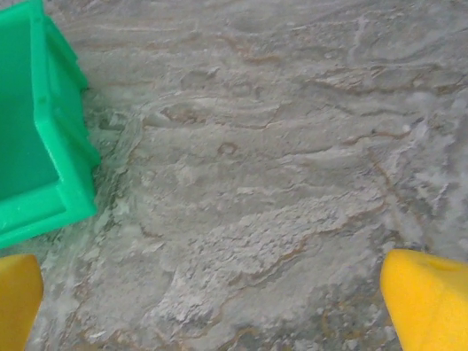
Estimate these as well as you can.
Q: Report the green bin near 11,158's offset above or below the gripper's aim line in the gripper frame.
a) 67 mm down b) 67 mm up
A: a
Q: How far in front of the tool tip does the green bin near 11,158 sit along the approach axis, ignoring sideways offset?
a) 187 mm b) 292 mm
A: a
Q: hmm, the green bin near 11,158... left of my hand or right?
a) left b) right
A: a
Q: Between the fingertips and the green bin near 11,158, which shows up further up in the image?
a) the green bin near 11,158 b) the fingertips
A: a
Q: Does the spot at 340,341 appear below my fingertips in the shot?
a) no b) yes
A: b
